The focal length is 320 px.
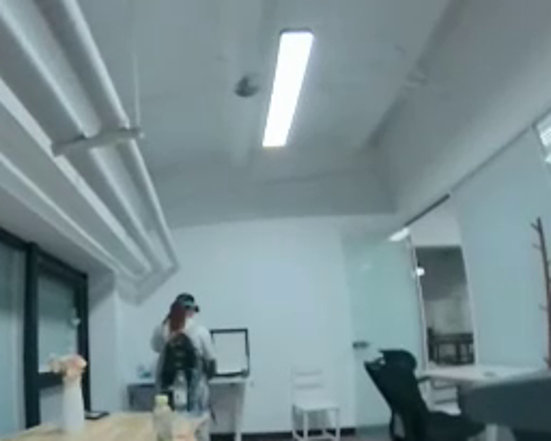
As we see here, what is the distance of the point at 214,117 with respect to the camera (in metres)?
3.528

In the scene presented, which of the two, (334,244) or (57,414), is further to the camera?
(334,244)

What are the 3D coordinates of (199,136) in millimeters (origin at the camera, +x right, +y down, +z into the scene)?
(-803, -964, 3765)

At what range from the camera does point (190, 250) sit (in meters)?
3.879

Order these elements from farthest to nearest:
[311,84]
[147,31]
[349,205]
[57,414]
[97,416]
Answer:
[349,205] > [311,84] > [147,31] > [57,414] > [97,416]

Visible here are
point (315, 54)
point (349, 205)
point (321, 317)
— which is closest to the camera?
point (315, 54)

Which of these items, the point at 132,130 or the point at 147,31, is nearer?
the point at 132,130

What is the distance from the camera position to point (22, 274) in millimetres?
1534

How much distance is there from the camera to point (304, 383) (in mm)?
3532

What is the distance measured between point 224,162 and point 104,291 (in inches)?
96.61

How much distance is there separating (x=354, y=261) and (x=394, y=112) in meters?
1.762

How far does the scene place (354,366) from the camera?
12.229ft

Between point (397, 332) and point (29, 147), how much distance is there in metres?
4.089

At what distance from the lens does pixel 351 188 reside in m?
4.636

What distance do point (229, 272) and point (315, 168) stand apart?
5.908 ft

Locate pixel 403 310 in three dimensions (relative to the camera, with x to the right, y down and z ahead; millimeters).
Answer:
(1586, 998, 4092)

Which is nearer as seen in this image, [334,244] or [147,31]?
[147,31]

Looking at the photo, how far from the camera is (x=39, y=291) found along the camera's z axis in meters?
1.750

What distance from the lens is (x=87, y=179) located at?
158.9 centimetres

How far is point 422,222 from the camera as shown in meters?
4.484

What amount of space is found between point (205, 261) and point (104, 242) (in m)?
1.581

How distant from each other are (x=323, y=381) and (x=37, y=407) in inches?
122.02

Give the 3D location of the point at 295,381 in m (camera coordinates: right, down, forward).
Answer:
(0.327, 1.756, 3.521)
